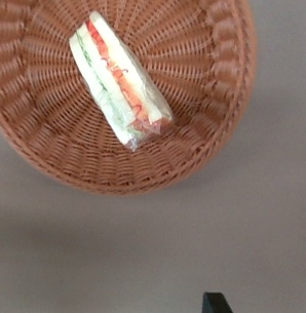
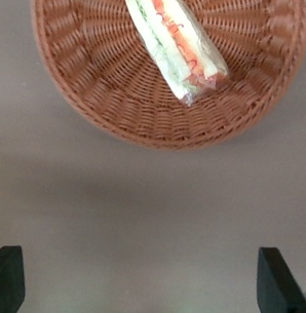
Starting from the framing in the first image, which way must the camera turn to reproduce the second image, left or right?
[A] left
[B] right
A

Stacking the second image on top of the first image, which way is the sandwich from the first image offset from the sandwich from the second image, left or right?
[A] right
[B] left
B

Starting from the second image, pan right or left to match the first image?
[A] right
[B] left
A

